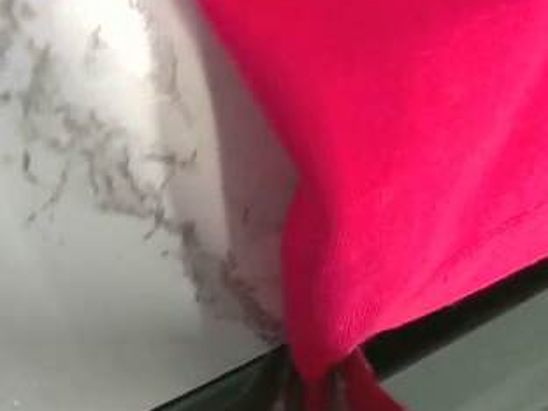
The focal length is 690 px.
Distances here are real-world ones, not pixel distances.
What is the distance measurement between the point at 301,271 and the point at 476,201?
0.037 metres

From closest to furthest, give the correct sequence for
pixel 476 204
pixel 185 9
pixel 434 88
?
pixel 185 9 → pixel 434 88 → pixel 476 204

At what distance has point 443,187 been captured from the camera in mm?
112

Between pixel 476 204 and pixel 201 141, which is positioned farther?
pixel 476 204

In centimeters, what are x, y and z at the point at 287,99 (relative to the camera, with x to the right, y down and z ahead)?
(0.2, -1.4, 9.4)

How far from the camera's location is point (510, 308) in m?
0.172

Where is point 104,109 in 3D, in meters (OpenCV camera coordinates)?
(-0.020, -0.011, 0.084)

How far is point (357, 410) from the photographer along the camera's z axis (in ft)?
0.312

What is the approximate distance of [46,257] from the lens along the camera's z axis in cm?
9.2

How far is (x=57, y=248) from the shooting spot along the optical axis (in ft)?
0.302

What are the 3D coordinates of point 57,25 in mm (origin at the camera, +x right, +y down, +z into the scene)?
(-23, -19, 76)

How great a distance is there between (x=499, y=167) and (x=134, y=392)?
76 millimetres

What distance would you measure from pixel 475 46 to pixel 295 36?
0.097 ft

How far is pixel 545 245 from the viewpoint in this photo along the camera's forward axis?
0.149m

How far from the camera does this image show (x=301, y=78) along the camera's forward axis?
0.093m

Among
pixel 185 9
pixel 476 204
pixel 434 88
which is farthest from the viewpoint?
pixel 476 204

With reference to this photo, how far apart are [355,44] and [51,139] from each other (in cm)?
4.1

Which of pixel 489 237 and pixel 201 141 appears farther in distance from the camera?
pixel 489 237

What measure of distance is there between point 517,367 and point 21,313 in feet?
0.489

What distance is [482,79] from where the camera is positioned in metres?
0.106

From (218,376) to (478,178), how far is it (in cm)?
5.9

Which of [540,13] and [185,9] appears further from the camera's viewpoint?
[540,13]

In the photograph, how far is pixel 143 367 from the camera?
114 millimetres
